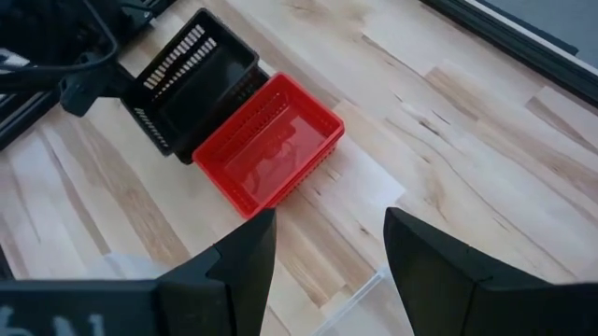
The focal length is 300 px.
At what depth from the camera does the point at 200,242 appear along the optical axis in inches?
16.07

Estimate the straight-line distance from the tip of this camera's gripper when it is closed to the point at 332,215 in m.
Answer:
0.28

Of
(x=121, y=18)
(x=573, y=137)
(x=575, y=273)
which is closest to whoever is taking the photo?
(x=575, y=273)

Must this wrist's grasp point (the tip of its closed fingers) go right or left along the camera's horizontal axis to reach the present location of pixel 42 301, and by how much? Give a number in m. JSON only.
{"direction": "left", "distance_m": 0.042}

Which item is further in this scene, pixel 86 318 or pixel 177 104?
pixel 177 104

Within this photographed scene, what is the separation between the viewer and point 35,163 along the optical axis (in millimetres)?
507

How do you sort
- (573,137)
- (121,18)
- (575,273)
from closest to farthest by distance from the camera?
(575,273)
(573,137)
(121,18)

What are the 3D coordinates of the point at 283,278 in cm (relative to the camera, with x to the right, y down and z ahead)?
(-2.2, 13.3, 37.3)

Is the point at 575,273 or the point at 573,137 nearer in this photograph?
the point at 575,273

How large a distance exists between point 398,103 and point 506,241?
21.1 cm

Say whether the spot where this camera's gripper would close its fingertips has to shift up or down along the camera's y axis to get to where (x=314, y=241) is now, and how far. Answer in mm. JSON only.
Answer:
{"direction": "down", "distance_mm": 70}

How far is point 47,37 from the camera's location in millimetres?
283

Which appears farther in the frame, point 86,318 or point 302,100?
point 302,100

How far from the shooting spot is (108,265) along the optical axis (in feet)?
1.39

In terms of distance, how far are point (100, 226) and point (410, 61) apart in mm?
510

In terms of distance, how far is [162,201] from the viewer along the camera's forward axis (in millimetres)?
438

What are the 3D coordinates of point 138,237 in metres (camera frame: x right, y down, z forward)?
(-0.231, 0.095, 0.428)

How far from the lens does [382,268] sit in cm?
35.5

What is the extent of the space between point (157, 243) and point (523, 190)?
47.1 centimetres

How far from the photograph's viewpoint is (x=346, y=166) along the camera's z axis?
15.74 inches

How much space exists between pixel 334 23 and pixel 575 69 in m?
0.32

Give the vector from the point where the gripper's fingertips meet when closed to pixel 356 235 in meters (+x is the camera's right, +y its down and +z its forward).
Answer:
(0.056, 0.061, 0.262)

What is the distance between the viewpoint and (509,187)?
0.35m

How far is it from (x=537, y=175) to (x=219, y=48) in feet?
1.44

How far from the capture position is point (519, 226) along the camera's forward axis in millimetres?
341

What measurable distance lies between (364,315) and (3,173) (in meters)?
0.63

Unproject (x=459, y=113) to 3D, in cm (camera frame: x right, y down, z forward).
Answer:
(20.4, -7.4, 39.2)
